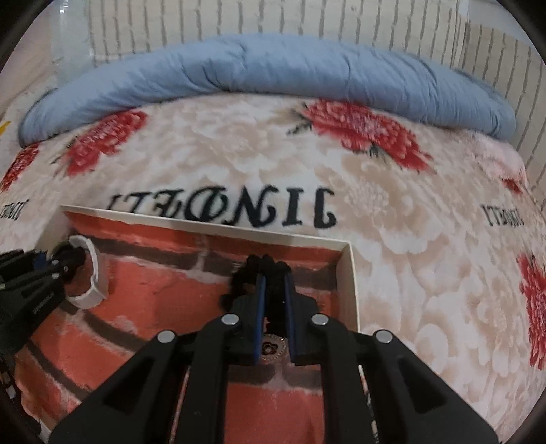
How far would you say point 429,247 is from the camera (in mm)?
185

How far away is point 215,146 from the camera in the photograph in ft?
0.908

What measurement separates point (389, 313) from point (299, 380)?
9.5 centimetres

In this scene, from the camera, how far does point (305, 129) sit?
323mm

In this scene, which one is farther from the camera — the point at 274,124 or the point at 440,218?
the point at 274,124

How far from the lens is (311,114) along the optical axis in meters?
0.371

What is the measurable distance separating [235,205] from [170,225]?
0.071m

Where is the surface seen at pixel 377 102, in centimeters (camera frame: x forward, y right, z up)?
(41.3, 25.9, 30.2)

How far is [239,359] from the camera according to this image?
0.199 feet

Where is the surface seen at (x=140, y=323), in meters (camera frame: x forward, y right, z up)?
(0.130, -0.107, -0.080)

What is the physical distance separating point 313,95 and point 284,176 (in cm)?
31.4

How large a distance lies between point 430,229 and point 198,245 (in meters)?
0.252

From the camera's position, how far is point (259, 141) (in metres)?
0.289

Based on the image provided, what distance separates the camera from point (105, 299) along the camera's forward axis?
0.136m

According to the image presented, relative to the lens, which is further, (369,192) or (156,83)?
(156,83)

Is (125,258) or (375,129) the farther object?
(375,129)

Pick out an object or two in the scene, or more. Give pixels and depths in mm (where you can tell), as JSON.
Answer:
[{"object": "watch band", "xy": [97, 269]}, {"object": "small round charm", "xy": [273, 346], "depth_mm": 106}, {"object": "black beaded bracelet", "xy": [244, 278]}, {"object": "white brick-pattern wall", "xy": [273, 20]}, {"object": "rolled blue quilt", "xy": [273, 71], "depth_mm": 379}]

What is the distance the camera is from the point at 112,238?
174 millimetres
